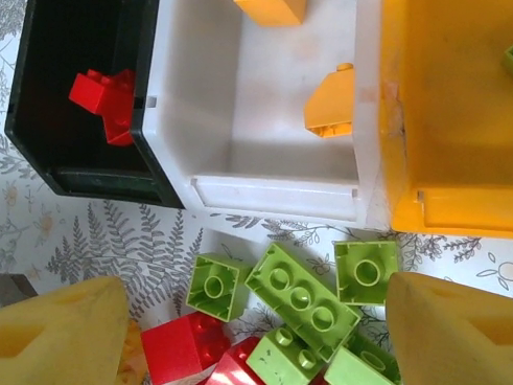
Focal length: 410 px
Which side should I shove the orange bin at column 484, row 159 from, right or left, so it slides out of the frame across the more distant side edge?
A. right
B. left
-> A
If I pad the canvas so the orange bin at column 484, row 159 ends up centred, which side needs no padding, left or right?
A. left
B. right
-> A
